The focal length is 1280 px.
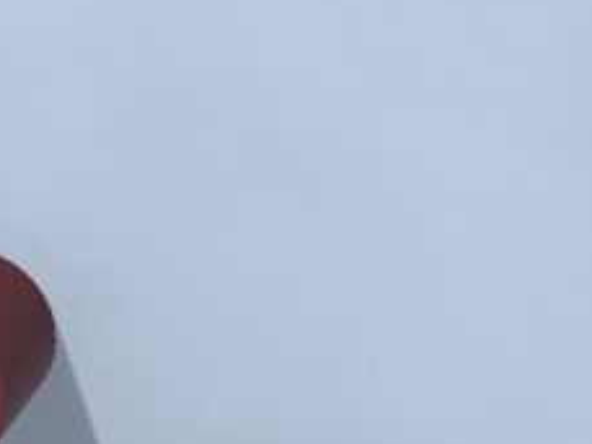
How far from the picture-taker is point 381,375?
17.4 centimetres

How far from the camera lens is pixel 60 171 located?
17.1cm

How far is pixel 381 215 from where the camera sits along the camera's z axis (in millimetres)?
169

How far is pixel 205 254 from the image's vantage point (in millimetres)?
172

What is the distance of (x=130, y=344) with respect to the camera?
0.175 meters
